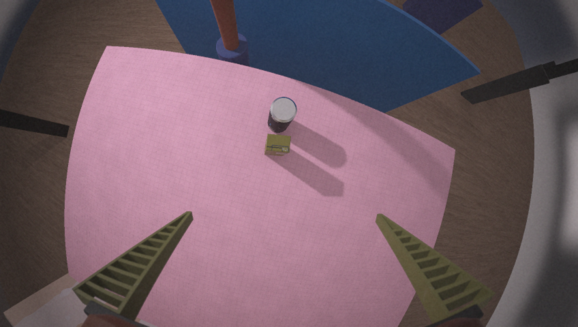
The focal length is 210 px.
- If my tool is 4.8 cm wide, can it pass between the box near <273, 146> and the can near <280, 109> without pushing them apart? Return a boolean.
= False
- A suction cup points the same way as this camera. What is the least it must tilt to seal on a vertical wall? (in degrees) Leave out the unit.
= 82
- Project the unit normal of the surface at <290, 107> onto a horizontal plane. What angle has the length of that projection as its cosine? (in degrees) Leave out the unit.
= 90
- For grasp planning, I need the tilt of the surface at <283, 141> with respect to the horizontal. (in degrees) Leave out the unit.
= 0
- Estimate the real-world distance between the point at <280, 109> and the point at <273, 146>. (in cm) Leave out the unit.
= 7.5
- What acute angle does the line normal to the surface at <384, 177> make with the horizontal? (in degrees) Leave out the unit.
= 90
